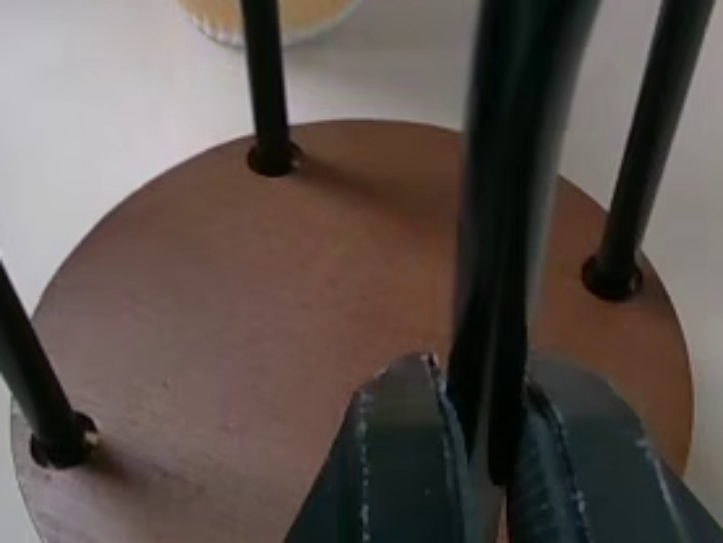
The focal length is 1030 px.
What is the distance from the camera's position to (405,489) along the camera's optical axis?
7.0cm

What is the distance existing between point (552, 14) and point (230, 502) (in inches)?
3.85

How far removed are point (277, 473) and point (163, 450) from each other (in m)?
0.017

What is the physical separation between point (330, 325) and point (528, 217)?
0.299 ft

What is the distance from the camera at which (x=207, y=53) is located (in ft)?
0.879

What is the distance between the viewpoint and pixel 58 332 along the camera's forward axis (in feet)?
0.521

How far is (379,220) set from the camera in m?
0.172

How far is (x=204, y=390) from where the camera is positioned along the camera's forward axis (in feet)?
0.503

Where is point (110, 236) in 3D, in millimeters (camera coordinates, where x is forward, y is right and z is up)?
(170, -41, 6)

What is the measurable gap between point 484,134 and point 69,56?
0.225 metres

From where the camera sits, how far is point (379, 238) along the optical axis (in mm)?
169

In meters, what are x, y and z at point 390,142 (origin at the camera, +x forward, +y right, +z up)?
(0.182, 0.005, 0.023)

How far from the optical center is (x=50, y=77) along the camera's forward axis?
10.52 inches

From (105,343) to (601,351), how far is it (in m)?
0.075

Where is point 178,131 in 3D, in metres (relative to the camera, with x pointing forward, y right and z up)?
(0.256, -0.045, 0.035)

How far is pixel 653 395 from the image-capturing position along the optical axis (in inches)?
5.96

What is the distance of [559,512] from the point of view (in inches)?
2.83

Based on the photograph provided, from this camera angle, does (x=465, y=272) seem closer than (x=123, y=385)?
Yes

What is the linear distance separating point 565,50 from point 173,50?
0.219 metres
